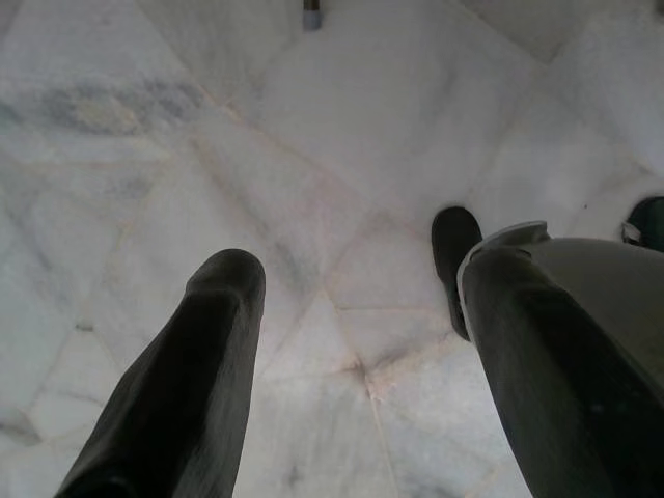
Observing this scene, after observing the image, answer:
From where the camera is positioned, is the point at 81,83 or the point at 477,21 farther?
the point at 81,83

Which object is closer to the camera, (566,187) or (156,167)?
(566,187)

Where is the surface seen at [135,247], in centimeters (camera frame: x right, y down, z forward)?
(-31.4, 0.0, 65.1)

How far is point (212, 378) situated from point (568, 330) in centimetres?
5.7

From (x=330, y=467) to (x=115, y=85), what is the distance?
2.227 feet

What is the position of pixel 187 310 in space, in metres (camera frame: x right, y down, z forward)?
(-0.026, 0.011, 0.073)

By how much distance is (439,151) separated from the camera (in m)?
0.579

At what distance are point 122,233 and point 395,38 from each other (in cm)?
50.0

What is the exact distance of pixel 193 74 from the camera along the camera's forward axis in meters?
0.603

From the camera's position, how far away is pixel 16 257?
2.220 ft

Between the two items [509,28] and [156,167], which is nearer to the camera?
[509,28]

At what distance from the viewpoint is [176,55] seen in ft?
1.984

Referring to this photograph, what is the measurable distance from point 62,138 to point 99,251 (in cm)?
18.4

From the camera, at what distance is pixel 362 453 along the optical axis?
2.121ft

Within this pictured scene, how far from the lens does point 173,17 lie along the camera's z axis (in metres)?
0.603

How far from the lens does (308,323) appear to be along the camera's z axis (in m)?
0.632

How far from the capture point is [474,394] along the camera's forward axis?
0.611m
